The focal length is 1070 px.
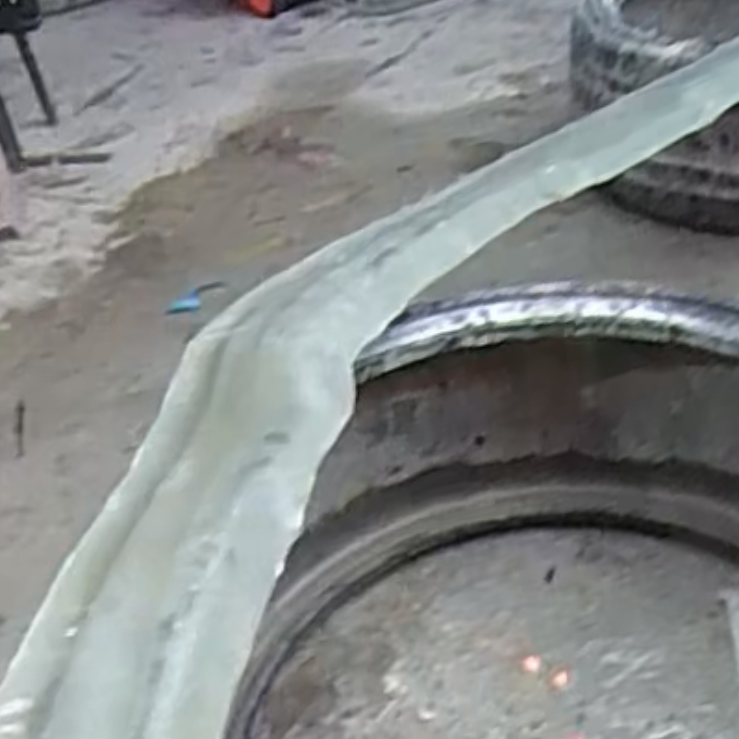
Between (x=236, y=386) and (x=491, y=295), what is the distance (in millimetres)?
260

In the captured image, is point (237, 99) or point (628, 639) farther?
point (237, 99)

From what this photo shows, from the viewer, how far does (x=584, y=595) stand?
37.70 inches

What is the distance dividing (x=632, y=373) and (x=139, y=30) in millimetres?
2183

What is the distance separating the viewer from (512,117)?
197.0cm

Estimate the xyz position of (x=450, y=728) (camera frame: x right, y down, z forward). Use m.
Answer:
(0.067, 0.292, 0.862)

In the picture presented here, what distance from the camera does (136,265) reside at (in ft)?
5.533

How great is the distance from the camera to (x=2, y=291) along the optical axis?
5.383 feet

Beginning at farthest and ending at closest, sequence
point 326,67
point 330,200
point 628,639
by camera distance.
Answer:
point 326,67, point 330,200, point 628,639

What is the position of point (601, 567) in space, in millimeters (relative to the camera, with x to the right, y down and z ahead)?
(215, 184, 980)

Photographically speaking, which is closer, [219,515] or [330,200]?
[219,515]

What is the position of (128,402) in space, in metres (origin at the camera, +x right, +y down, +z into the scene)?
(-0.289, 0.041, 1.318)

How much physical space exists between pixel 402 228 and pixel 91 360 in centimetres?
58.9

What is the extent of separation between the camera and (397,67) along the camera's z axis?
96.03 inches

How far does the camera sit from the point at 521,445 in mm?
1041

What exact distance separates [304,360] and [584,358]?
296 mm

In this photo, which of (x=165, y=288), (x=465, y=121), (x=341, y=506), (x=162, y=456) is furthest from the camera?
(x=465, y=121)

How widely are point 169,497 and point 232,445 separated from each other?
59 millimetres

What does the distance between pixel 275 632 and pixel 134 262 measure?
2.953 ft

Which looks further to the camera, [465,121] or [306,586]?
[465,121]

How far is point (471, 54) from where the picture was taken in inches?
94.62

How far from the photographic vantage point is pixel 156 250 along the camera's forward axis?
5.658ft

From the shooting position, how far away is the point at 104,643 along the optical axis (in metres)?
0.558
